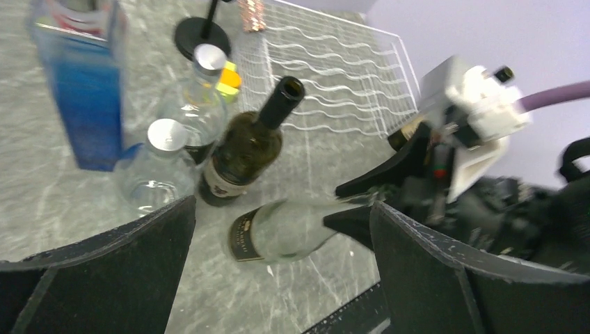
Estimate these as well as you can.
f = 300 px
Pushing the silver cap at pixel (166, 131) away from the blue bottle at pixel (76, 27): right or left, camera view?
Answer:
Right
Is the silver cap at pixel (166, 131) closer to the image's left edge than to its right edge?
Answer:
Yes
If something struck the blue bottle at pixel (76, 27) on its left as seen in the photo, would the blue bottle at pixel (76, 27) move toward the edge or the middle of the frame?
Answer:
The middle
